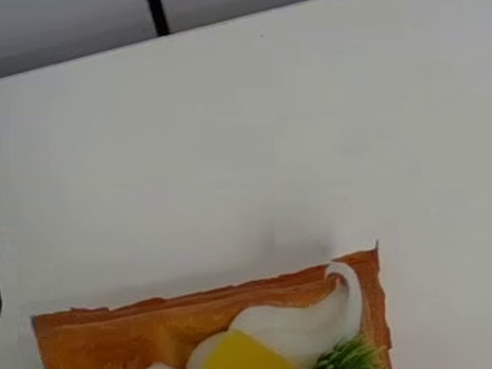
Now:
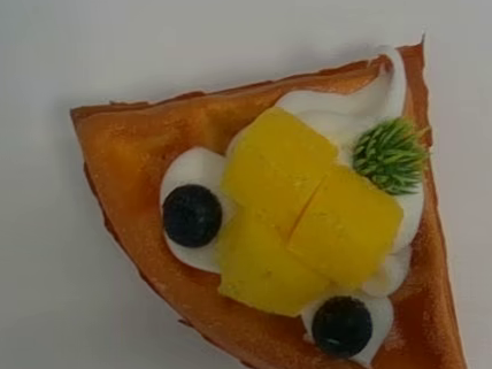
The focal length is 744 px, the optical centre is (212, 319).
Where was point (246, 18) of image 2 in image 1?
[206, 218]
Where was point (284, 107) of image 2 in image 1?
[240, 328]
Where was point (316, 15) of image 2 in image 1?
[274, 214]
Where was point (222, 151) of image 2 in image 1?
[183, 366]
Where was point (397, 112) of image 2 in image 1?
[354, 329]
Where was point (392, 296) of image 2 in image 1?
out of view
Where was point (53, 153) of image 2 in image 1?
[16, 351]
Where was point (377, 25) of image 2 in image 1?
[333, 224]
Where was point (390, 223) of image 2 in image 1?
out of view
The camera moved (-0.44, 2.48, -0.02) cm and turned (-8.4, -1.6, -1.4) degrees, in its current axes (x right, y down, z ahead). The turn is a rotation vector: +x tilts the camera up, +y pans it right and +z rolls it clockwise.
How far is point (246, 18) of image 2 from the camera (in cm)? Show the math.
Match in image 1: (206, 218)
Lens distortion: small
Without the rotation = (206, 218) rotated by (8.4, 1.6, 1.4) degrees = (231, 104)
Shift in y = 104 - 18 = 86 px
Pixels from centre = 104 - 319 = -215 px
Depth = (focal length × move down - pixels from centre × move ahead) / shift = (744 × 2.48 - (-215) × (-0.02)) / 86 = (1845.12 - 4.3) / 86 = 1840.82 / 86 = 21.4 cm
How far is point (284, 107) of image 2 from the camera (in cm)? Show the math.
Match in image 1: (240, 328)
Lens distortion: small
Without the rotation = (240, 328) rotated by (8.4, 1.6, 1.4) degrees = (262, 219)
Shift in y = 219 - 107 = 112 px
Pixels from centre = 219 - 319 = -100 px
Depth = (focal length × move down - pixels from centre × move ahead) / shift = (744 × 2.48 - (-100) × (-0.02)) / 112 = (1845.12 - 2) / 112 = 1843.12 / 112 = 16.5 cm
